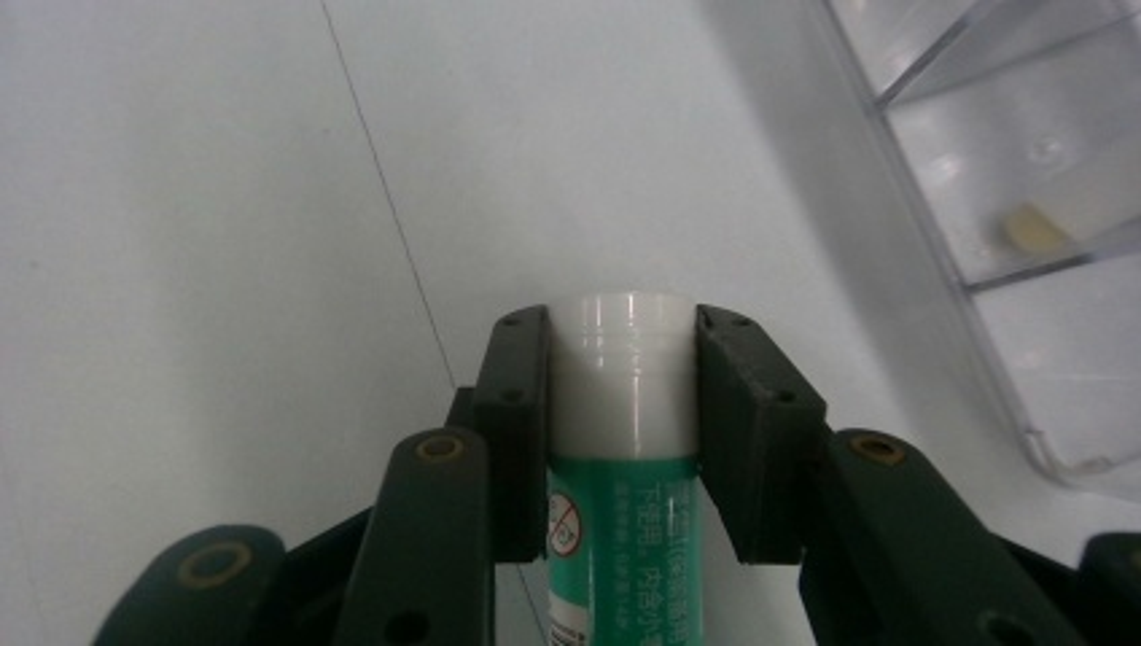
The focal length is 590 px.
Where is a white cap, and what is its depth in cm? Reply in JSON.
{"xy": [622, 353], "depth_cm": 7.7}
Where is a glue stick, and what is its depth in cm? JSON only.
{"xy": [622, 555], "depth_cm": 7.3}
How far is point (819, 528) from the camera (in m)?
0.068
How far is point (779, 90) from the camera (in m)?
0.123
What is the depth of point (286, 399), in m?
0.119
